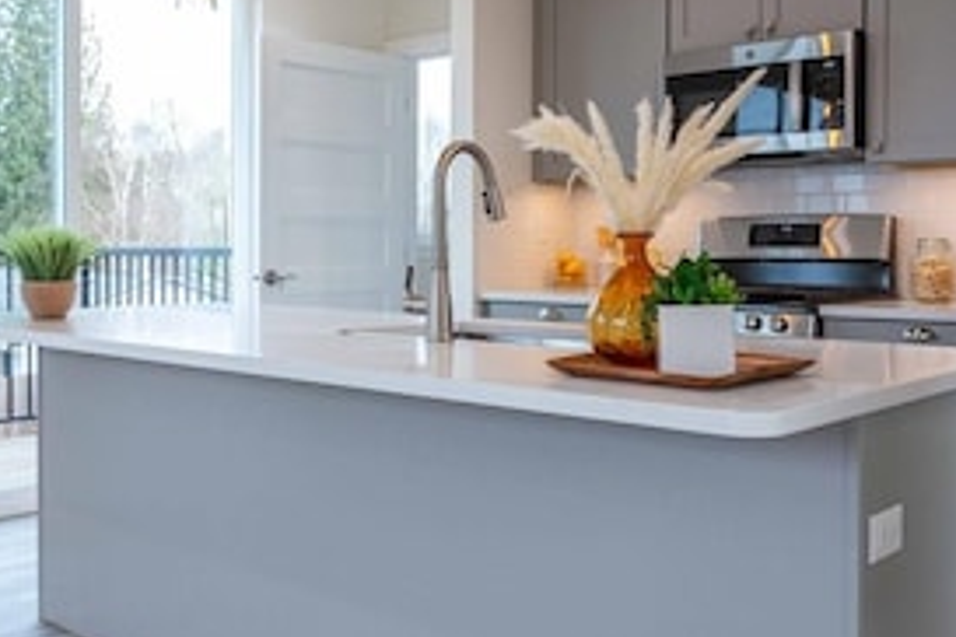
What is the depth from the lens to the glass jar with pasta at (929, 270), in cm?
455.5
